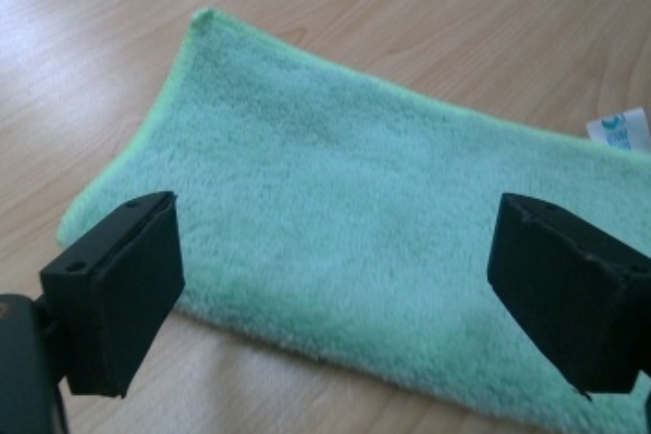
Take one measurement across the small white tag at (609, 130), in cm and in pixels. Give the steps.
Actual size ≈ 3.0 cm
Edge pixels: (587, 130), (648, 130)
Size in the image = 648 - 587 = 61 px
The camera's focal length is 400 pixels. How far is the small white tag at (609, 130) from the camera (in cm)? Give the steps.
Depth = focal length × actual size / size in the image = 400 × 3.0 / 61 = 19.7 cm
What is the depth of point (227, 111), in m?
0.181
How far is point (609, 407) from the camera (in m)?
0.110
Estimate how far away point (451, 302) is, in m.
0.147
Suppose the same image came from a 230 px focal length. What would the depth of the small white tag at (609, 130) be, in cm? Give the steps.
Depth = focal length × actual size / size in the image = 230 × 3.0 / 61 = 11.3 cm
